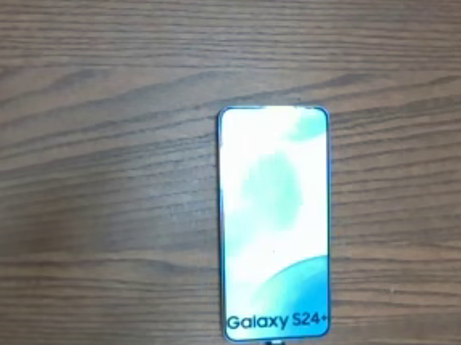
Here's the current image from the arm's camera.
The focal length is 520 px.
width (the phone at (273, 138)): 74mm
